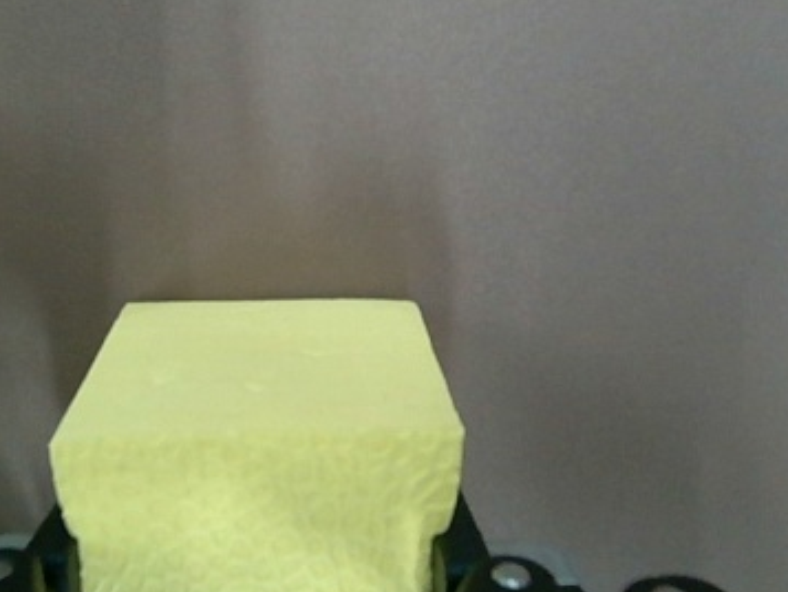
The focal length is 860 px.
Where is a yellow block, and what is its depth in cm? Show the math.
Location: (259, 453)
Opposite edges: (65, 512), (451, 512)
Span in pixels = 451 - 65 = 386 px
Physical span ≈ 5.5 cm
Distance = focal length · physical span / span in pixels = 860 · 5.5 / 386 = 12.3 cm
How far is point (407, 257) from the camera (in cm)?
18.1
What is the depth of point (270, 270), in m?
0.180
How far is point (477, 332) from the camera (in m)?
0.185
